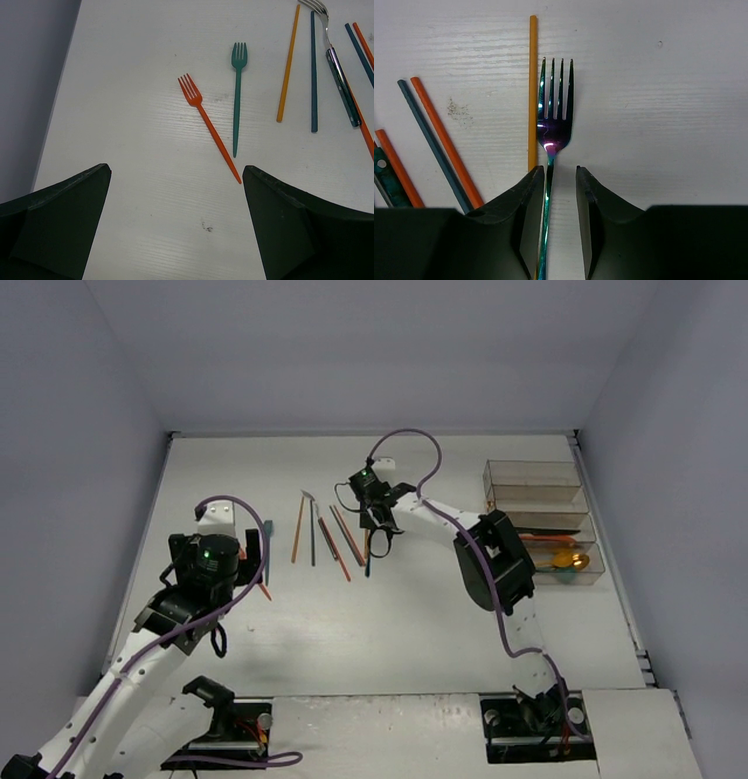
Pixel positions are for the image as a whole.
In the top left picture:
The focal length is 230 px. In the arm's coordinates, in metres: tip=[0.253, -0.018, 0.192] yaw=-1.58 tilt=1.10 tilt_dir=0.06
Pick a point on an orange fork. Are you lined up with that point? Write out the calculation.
Orange fork: pixel (212, 131)
Going straight down, the gripper lands at: (197, 182)
Error right in the image ≈ 0.022 m
Error up in the image ≈ 0.070 m
Image right, in the arm's axes = (cos(yaw), sin(yaw)) = (cos(-1.58), sin(-1.58)) = (-0.009, -1.000)
Image up, in the arm's axes = (-sin(yaw), cos(yaw)) = (1.000, -0.009)
Move = error right * image right + error up * image up = 0.022 * (-0.009, -1.000) + 0.070 * (1.000, -0.009) = (0.070, -0.023) m
Goal = tip + move = (0.253, -0.018) + (0.070, -0.023) = (0.323, -0.041) m
Length of the move = sqrt(0.070^2 + (-0.023)^2) = 0.074 m
Lined up (within 0.02 m)? 0.074 >= 0.02, so no
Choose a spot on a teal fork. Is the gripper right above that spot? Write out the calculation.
Teal fork: pixel (237, 99)
Going straight down, the gripper lands at: (197, 182)
Error right in the image ≈ 0.059 m
Error up in the image ≈ 0.119 m
Image right, in the arm's axes = (cos(yaw), sin(yaw)) = (cos(-1.58), sin(-1.58)) = (-0.009, -1.000)
Image up, in the arm's axes = (-sin(yaw), cos(yaw)) = (1.000, -0.009)
Move = error right * image right + error up * image up = 0.059 * (-0.009, -1.000) + 0.119 * (1.000, -0.009) = (0.118, -0.060) m
Goal = tip + move = (0.253, -0.018) + (0.118, -0.060) = (0.371, -0.078) m
Length of the move = sqrt(0.118^2 + (-0.060)^2) = 0.132 m
Lined up (within 0.02 m)? 0.132 >= 0.02, so no
